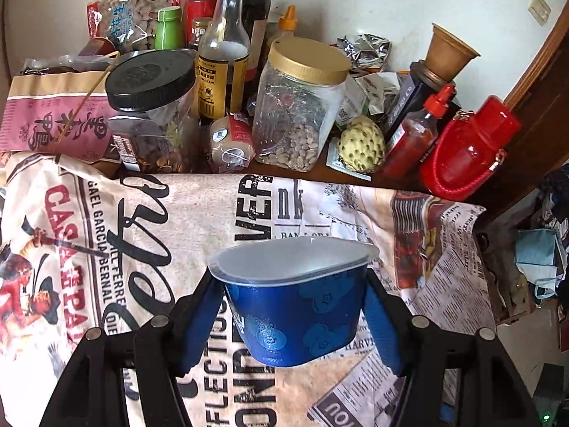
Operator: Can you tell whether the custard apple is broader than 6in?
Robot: No
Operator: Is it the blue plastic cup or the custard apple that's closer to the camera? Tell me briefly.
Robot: Going with the blue plastic cup.
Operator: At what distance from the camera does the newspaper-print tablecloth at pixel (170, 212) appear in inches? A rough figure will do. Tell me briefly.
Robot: It's roughly 10in from the lens.
